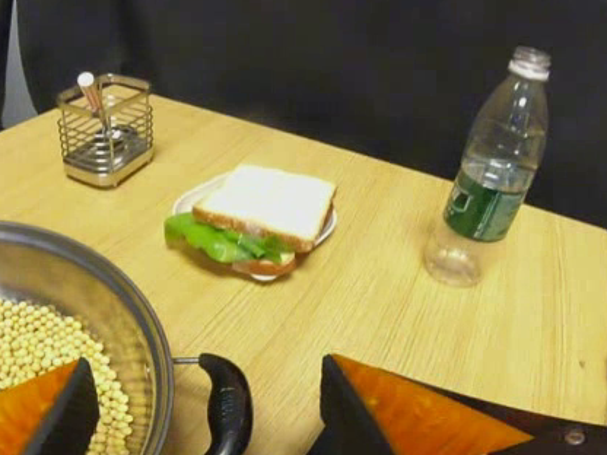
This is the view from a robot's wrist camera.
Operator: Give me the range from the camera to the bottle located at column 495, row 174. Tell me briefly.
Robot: Depth: 310 mm.
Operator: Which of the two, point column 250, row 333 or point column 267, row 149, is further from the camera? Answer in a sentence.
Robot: Point column 267, row 149 sits farther back.
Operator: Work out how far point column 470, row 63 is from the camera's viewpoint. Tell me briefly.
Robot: Looks like 545 mm.
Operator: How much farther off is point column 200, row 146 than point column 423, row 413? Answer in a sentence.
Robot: Point column 200, row 146 sits 467 mm further back.
